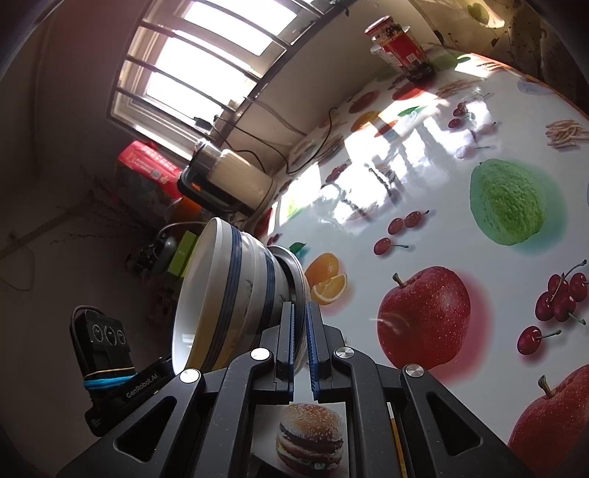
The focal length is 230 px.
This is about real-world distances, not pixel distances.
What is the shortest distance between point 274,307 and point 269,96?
0.661 metres

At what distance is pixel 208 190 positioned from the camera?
0.532m

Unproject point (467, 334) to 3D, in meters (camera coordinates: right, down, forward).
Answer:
(0.118, 0.058, 0.113)

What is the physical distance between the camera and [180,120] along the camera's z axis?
2.083 feet

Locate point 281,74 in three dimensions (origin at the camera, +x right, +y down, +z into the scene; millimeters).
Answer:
(-35, -497, 497)

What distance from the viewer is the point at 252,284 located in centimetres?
10.9

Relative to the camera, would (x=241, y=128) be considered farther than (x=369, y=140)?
Yes

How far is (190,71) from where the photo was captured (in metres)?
0.507

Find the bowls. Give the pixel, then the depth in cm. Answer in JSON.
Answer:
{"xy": [228, 294], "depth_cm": 9.9}

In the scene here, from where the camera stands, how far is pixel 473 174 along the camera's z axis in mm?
154

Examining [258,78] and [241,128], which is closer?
[258,78]

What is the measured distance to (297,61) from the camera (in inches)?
18.12

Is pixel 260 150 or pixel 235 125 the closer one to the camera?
pixel 235 125

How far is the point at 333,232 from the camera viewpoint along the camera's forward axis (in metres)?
0.298

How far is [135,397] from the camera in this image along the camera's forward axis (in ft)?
0.352

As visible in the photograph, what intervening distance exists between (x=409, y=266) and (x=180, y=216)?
28.90 inches

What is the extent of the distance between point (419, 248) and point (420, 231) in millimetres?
18

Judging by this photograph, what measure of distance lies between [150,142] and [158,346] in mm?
985
